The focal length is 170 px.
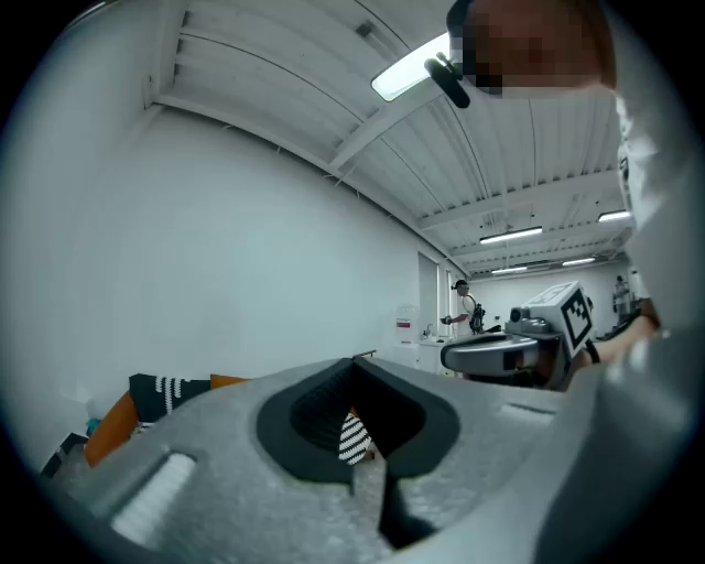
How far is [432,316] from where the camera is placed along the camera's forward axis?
3347 millimetres

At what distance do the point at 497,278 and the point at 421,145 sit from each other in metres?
4.703

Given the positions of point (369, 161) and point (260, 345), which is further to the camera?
point (369, 161)

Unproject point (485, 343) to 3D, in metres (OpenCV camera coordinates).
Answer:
(0.129, 0.062, 0.130)

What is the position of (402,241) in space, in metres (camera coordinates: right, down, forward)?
(0.836, -0.612, 2.646)

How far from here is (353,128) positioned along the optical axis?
50.25 inches

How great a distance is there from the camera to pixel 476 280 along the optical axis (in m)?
4.519

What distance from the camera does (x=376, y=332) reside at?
199.5 cm

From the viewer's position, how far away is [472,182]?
1729 mm

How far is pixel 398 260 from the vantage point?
8.133 feet

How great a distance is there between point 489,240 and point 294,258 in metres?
3.173

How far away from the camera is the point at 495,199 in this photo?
1831mm

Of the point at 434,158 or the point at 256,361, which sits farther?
the point at 434,158

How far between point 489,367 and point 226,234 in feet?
4.914

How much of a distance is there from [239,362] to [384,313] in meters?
1.699

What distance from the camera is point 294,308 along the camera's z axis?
4.510 feet

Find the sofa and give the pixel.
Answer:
(132, 410)

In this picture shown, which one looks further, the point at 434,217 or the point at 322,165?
the point at 434,217
